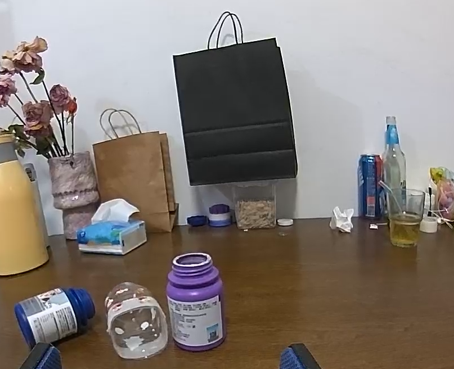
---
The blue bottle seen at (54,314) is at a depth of 14 inches.
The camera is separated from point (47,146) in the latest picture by 33 inches.
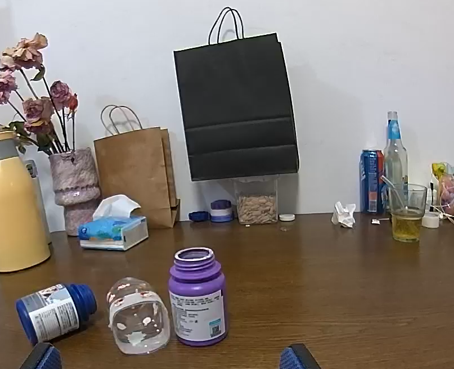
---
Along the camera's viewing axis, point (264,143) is 31 inches out.
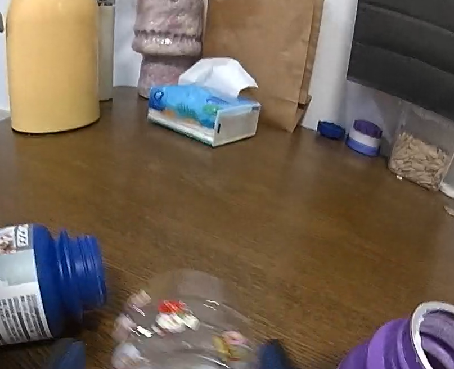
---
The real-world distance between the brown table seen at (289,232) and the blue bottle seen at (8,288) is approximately 9 inches.
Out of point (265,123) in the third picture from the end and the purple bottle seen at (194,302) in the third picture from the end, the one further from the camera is point (265,123) in the third picture from the end.
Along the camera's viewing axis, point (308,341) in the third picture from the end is 14 inches out.
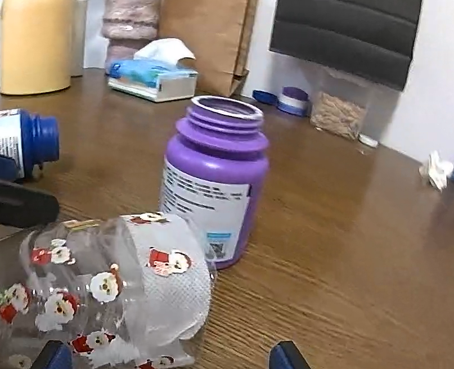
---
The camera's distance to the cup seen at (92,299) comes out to 4 inches.
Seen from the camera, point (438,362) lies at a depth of 7 inches.
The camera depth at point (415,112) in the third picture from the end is 33 inches.
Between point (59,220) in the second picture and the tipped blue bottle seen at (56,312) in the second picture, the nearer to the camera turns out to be the tipped blue bottle seen at (56,312) in the second picture.
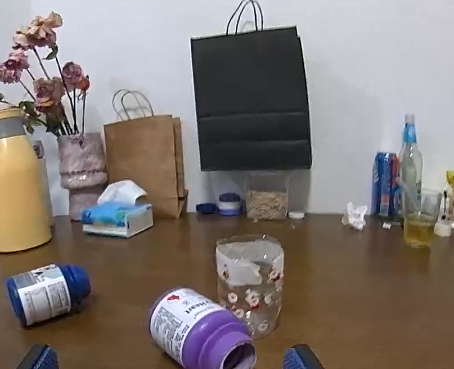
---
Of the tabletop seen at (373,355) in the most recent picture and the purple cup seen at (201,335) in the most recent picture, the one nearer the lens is the purple cup.
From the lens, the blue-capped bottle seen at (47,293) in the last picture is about 13 inches away.
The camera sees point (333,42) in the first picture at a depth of 34 inches.
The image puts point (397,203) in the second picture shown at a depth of 26 inches.
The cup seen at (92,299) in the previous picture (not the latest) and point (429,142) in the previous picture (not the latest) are 29 inches apart.
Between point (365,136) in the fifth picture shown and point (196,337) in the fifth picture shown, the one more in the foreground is point (196,337) in the fifth picture shown.
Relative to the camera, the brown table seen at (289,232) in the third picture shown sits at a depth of 12 inches.
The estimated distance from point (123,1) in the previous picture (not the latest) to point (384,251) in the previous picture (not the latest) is 28 inches.
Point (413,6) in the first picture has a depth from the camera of 31 inches.
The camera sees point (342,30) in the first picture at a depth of 33 inches.
